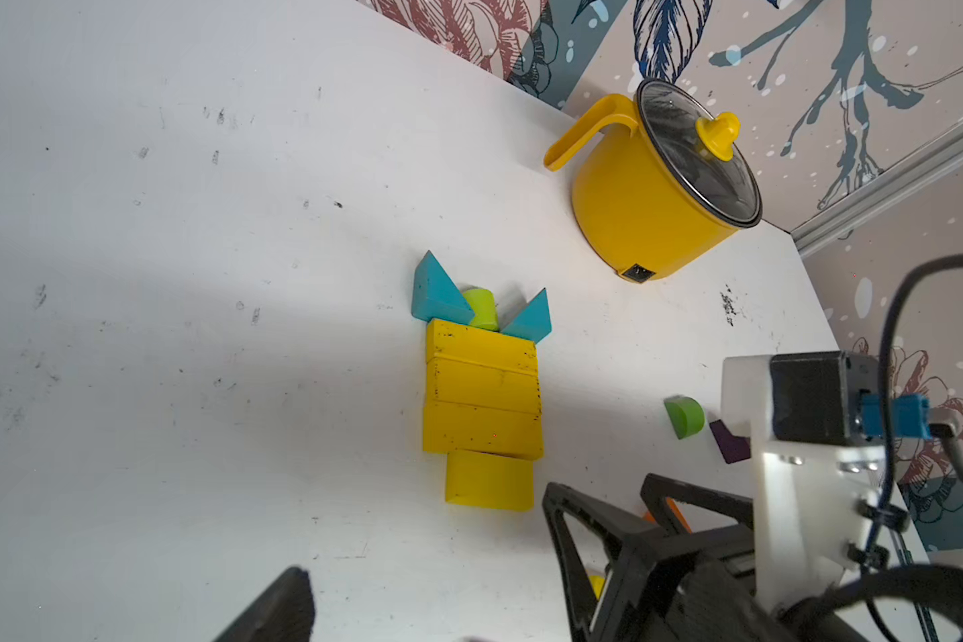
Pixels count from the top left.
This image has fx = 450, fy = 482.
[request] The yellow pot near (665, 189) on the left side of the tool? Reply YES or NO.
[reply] NO.
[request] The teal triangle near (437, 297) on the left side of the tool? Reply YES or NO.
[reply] YES.
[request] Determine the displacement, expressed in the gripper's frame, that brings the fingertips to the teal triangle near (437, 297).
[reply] 1.8 inches left, 1.6 inches down, 9.3 inches forward.
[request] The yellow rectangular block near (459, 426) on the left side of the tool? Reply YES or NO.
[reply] YES.
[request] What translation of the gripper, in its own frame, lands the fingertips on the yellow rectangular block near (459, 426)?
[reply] 1.1 inches left, 4.2 inches down, 7.2 inches forward.
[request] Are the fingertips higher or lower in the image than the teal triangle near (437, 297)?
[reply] Lower.
